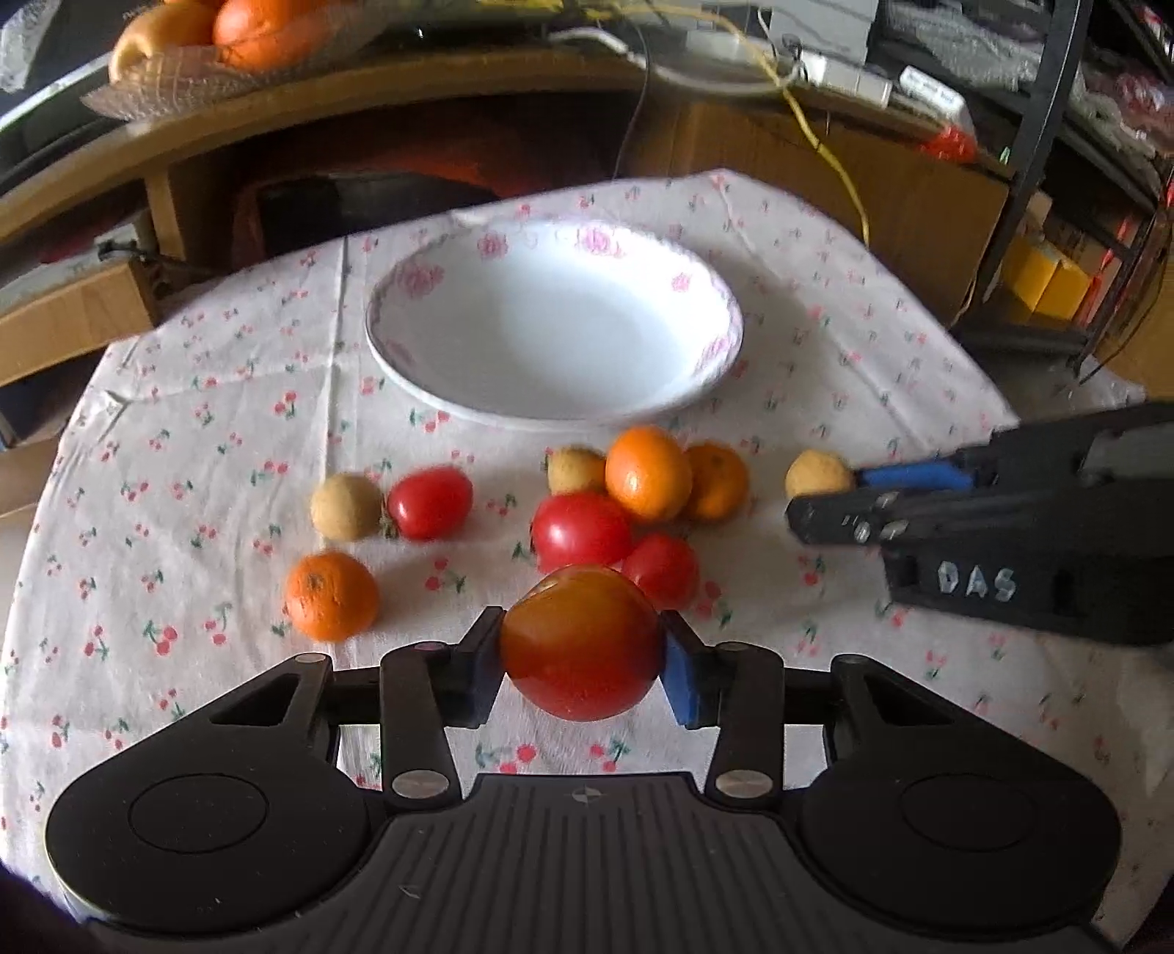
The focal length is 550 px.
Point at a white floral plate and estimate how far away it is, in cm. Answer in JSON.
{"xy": [544, 323], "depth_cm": 28.3}
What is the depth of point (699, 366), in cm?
24.8
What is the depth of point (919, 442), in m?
0.258
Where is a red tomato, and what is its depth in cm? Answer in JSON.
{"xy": [430, 505], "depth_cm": 19.0}
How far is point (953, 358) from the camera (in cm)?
30.7
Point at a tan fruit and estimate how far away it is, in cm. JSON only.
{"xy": [344, 505], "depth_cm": 18.5}
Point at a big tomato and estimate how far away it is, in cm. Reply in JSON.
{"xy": [580, 643], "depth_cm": 12.2}
